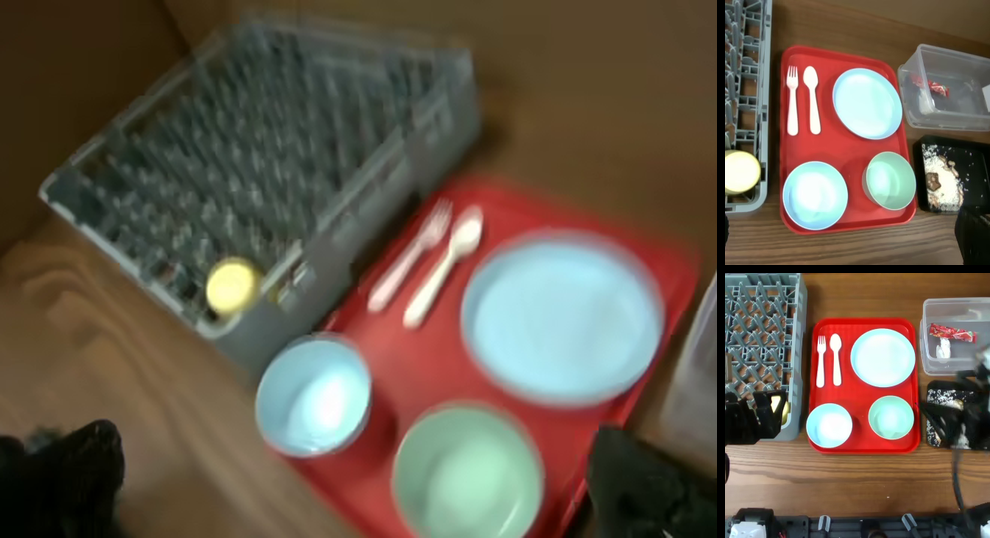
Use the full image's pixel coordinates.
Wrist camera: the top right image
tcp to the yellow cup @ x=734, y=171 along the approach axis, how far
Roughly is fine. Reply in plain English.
Projected onto the approach axis, the distance from the fingertips to the yellow cup @ x=734, y=171 comes to 8 inches.
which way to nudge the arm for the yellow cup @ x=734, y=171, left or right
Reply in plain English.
Horizontally, the yellow cup @ x=734, y=171 is offset from the gripper to the left.
